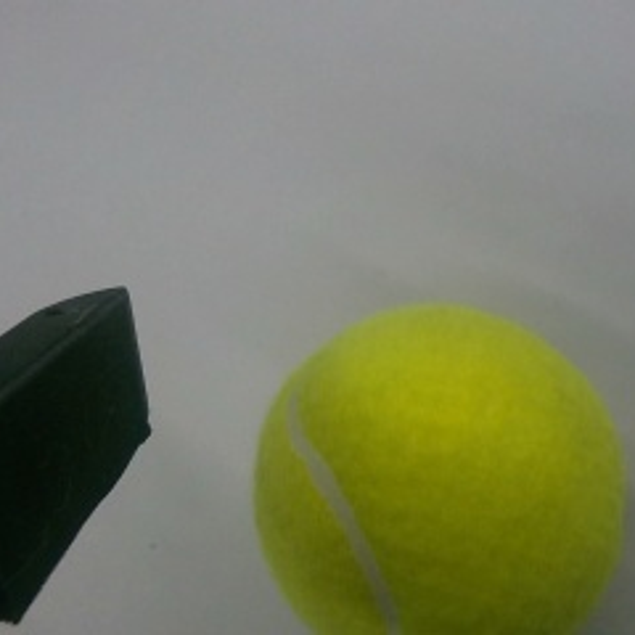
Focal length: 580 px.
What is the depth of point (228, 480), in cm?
15.3
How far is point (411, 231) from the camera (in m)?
0.18
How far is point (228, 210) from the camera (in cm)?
19.4
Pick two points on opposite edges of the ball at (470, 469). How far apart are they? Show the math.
Real size ~ 6.2 cm
Edge pixels: (255, 469), (623, 469)
Apparent size = 623 - 255 = 368 px
